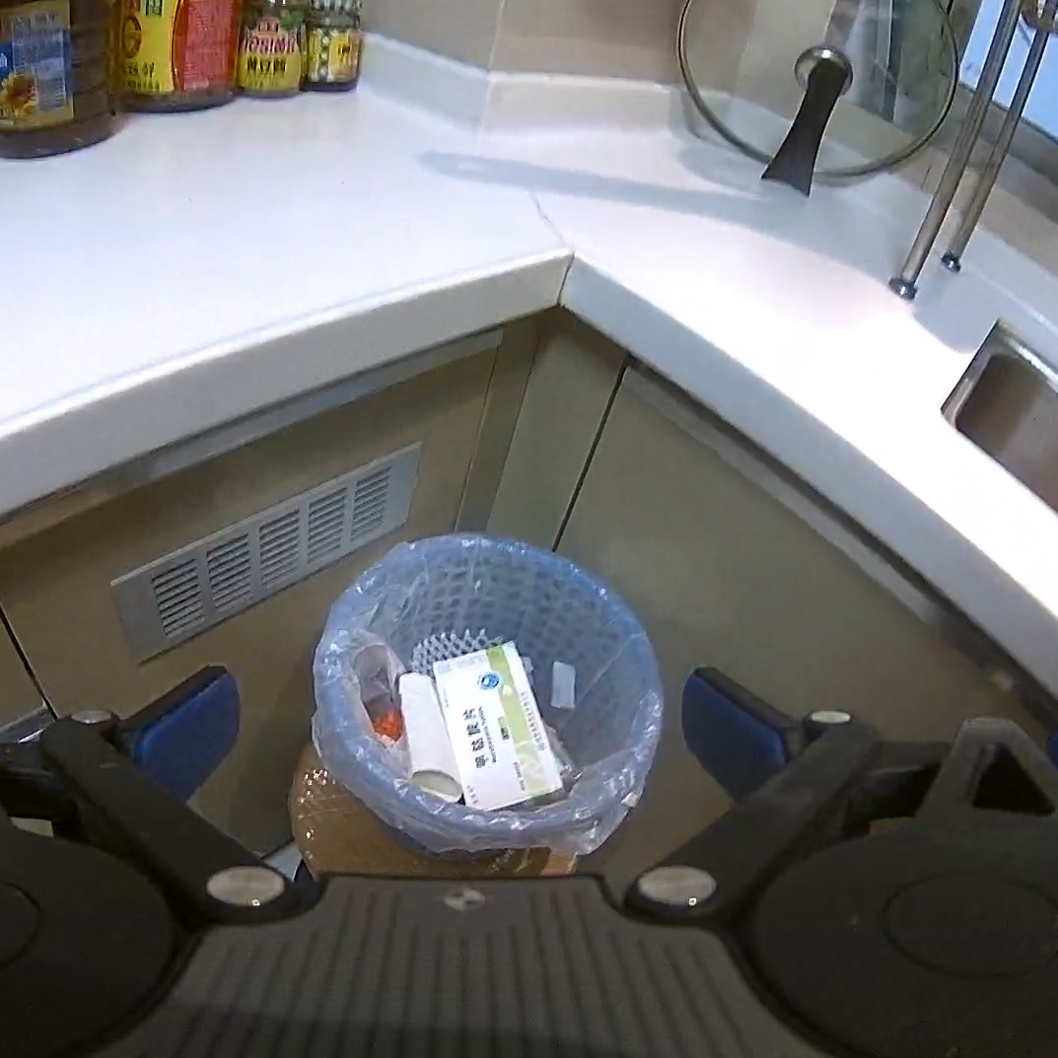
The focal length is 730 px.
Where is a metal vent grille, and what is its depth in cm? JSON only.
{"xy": [265, 554], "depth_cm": 45.1}
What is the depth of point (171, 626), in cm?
42.6
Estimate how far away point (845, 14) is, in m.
0.685
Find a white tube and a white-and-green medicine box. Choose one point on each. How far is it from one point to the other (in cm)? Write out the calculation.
White tube: at (428, 727), depth ~ 54.7 cm
White-and-green medicine box: at (497, 732), depth ~ 54.0 cm
Gap across the image ~ 5.3 cm
Depth gap = 54.7 - 54.0 = 0.7 cm
Total distance = sqrt(gap across the image**2 + depth gap**2) = sqrt(5.3**2 + 0.7**2) = 5.3 cm
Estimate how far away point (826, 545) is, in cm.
40.0
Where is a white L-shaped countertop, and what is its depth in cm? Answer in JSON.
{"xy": [246, 268], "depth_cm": 36.4}
